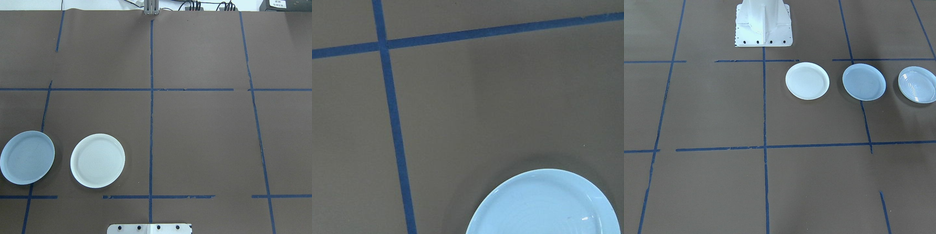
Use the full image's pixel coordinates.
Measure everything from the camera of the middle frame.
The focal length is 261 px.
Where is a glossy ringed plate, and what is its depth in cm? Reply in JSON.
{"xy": [544, 210], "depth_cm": 30.5}
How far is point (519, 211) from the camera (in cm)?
30.2
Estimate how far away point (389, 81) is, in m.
0.29
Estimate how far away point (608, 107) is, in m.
0.32
